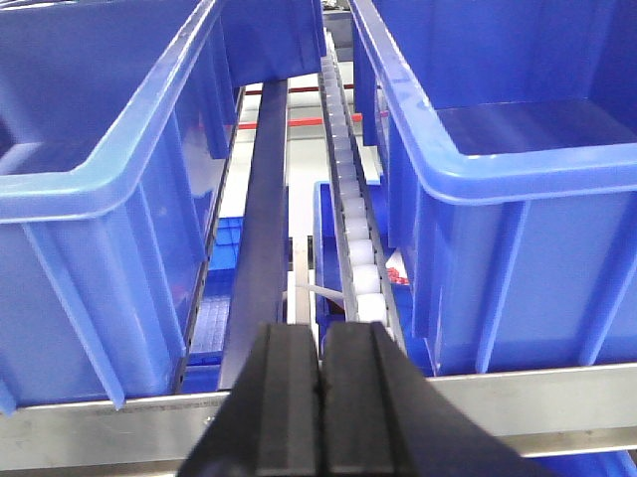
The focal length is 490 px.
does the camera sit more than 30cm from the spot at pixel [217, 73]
yep
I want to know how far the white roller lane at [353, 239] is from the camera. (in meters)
0.462m
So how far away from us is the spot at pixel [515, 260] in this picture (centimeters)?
25.2cm
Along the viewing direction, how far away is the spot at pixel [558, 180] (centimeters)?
21.5cm
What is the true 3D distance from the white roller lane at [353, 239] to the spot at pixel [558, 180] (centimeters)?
25.9cm
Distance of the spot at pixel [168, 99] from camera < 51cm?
yep
